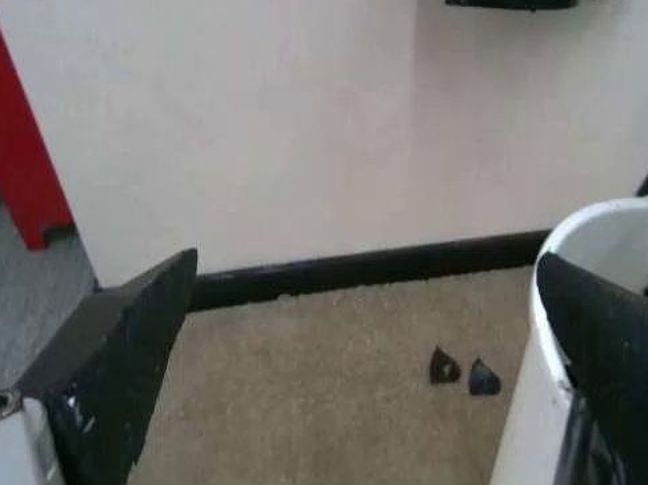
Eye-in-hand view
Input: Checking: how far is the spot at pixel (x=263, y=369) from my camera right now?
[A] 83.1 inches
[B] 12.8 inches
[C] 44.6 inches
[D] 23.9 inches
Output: D
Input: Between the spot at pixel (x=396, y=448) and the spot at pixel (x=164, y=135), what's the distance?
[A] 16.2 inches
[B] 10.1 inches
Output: A
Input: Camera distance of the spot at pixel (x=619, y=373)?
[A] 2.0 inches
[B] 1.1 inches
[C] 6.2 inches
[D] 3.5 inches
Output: D
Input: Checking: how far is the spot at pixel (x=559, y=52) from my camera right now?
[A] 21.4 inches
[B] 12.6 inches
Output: A
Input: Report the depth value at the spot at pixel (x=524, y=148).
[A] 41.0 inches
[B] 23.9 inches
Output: B
